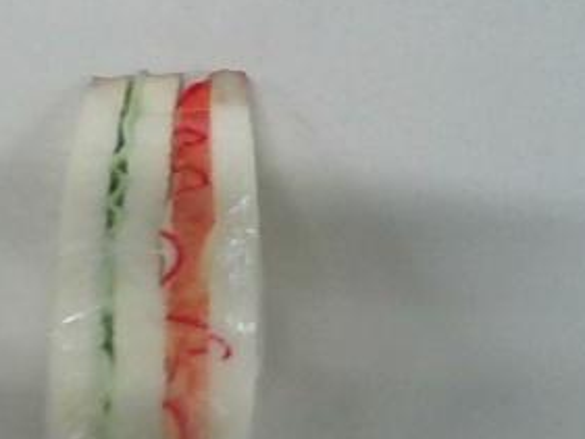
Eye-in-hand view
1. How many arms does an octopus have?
Eight
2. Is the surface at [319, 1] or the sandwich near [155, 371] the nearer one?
sandwich near [155, 371]
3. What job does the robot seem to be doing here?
Possibly picking up a packaged sandwich
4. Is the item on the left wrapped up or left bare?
Wrapped in clear plastic
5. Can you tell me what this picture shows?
A sandwich with green and orange-red fillings between layers of white bread, in clear wrap, sits against a plain pale grey surface.
